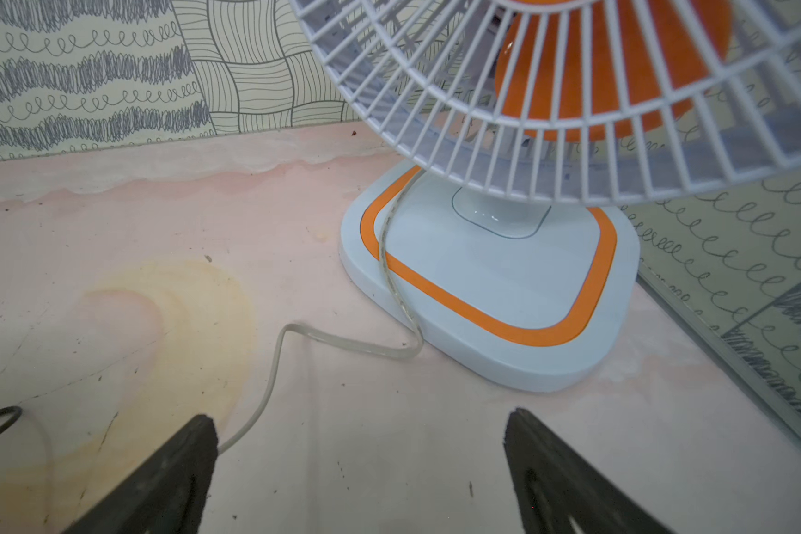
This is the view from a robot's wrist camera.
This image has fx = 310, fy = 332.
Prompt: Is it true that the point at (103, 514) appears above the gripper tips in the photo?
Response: no

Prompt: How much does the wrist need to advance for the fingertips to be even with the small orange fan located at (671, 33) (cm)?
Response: about 3.8 cm

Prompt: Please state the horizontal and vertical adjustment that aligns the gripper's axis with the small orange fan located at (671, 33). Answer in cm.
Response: 8.5 cm right, 9.9 cm up

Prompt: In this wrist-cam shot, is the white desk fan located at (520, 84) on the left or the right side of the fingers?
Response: right

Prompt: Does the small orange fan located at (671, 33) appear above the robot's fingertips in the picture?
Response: yes

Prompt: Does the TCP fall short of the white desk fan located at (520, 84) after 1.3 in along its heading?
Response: yes

